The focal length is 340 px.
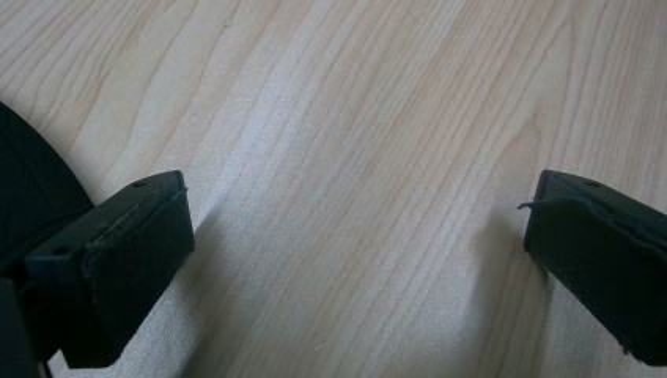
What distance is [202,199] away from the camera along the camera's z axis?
100mm

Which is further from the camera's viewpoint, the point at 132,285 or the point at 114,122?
the point at 114,122

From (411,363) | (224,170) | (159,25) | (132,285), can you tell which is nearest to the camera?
(132,285)

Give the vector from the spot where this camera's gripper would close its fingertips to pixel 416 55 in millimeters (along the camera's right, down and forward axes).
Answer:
(20, -49, 10)

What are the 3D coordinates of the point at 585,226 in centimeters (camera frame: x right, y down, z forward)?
(5.0, 0.7, 6.7)

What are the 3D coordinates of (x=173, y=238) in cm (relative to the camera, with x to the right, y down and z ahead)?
(-3.6, 1.1, 7.6)

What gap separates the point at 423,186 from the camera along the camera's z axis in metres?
0.102

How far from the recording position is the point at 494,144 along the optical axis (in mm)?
107

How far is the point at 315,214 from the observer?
0.098m

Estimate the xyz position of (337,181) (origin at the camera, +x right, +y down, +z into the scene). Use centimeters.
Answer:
(0.1, -0.2, 10.2)

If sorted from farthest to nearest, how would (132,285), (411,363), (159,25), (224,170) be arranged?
(159,25)
(224,170)
(411,363)
(132,285)

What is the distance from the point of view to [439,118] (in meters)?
0.111

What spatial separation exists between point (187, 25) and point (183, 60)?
17 millimetres

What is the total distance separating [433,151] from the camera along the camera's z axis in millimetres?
106

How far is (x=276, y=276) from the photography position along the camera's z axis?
0.092 m

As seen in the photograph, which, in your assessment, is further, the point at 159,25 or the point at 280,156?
the point at 159,25

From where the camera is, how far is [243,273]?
92 mm

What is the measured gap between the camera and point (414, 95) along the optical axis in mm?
115

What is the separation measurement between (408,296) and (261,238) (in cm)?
4.3

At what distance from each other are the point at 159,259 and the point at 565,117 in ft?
0.412

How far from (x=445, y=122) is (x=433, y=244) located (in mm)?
41

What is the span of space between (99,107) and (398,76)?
101mm

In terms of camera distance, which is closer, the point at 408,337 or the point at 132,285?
the point at 132,285

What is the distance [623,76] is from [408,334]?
0.117 meters

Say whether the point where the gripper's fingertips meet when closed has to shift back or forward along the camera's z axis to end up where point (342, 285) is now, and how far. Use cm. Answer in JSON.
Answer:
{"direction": "back", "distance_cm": 2.1}

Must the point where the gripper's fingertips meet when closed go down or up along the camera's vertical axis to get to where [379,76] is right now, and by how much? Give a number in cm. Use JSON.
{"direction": "up", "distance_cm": 4.1}

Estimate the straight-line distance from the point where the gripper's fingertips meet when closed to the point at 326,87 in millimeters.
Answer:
39
